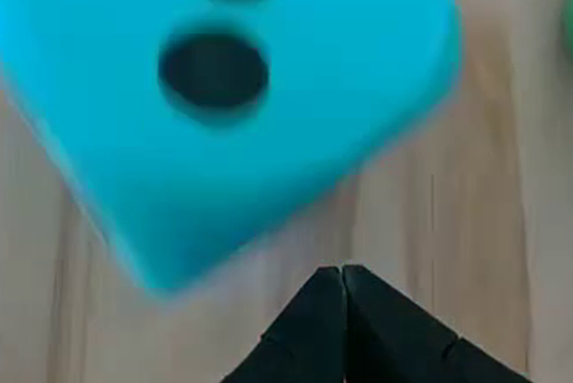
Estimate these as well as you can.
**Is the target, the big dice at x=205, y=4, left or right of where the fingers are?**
left

